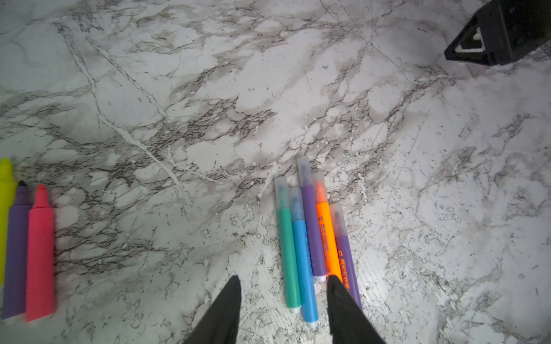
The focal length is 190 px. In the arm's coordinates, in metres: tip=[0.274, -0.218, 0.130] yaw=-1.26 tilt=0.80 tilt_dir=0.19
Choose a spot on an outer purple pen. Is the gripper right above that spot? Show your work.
Outer purple pen: pixel (305, 175)
Spot straight below the gripper: (268, 261)
Gap right in the image ≈ 0.043 m
Gap up in the image ≈ 0.091 m
Image right, in the arm's axes = (cos(yaw), sin(yaw)) = (cos(-1.26), sin(-1.26)) = (0.306, -0.952)
Image up, in the arm's axes = (-sin(yaw), cos(yaw)) = (0.952, 0.306)
Move = gap right * image right + gap up * image up = 0.043 * (0.306, -0.952) + 0.091 * (0.952, 0.306) = (0.100, -0.013) m
New position = tip + move = (0.274, -0.218) + (0.100, -0.013) = (0.374, -0.231) m
Length of the move = sqrt(0.100^2 + (-0.013)^2) = 0.101 m
Lined up (within 0.02 m)? 0.101 >= 0.02, so no
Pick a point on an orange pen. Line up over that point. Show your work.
Orange pen: pixel (320, 191)
Spot straight below the gripper: (268, 261)
Gap right in the image ≈ 0.060 m
Gap up in the image ≈ 0.072 m
Image right, in the arm's axes = (cos(yaw), sin(yaw)) = (cos(-1.26), sin(-1.26)) = (0.306, -0.952)
Image up, in the arm's axes = (-sin(yaw), cos(yaw)) = (0.952, 0.306)
Move = gap right * image right + gap up * image up = 0.060 * (0.306, -0.952) + 0.072 * (0.952, 0.306) = (0.087, -0.035) m
New position = tip + move = (0.274, -0.218) + (0.087, -0.035) = (0.361, -0.253) m
Length of the move = sqrt(0.087^2 + (-0.035)^2) = 0.094 m
Lined up before moving (within 0.02 m)? 0.094 >= 0.02, so no
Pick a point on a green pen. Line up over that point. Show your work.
Green pen: pixel (282, 199)
Spot straight below the gripper: (268, 261)
Gap right in the image ≈ 0.015 m
Gap up in the image ≈ 0.062 m
Image right, in the arm's axes = (cos(yaw), sin(yaw)) = (cos(-1.26), sin(-1.26)) = (0.306, -0.952)
Image up, in the arm's axes = (-sin(yaw), cos(yaw)) = (0.952, 0.306)
Move = gap right * image right + gap up * image up = 0.015 * (0.306, -0.952) + 0.062 * (0.952, 0.306) = (0.064, 0.005) m
New position = tip + move = (0.274, -0.218) + (0.064, 0.005) = (0.338, -0.213) m
Length of the move = sqrt(0.064^2 + 0.005^2) = 0.064 m
Lined up before moving (within 0.02 m)? 0.064 >= 0.02, so no
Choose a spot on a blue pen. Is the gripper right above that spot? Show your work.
Blue pen: pixel (310, 317)
Spot straight below the gripper: (268, 261)
Gap right in the image ≈ 0.043 m
Gap up in the image ≈ -0.047 m
Image right, in the arm's axes = (cos(yaw), sin(yaw)) = (cos(-1.26), sin(-1.26)) = (0.306, -0.952)
Image up, in the arm's axes = (-sin(yaw), cos(yaw)) = (0.952, 0.306)
Move = gap right * image right + gap up * image up = 0.043 * (0.306, -0.952) + (-0.047) * (0.952, 0.306) = (-0.032, -0.055) m
New position = tip + move = (0.274, -0.218) + (-0.032, -0.055) = (0.242, -0.273) m
Length of the move = sqrt((-0.032)^2 + (-0.055)^2) = 0.064 m
Lined up (within 0.02 m)? 0.064 >= 0.02, so no
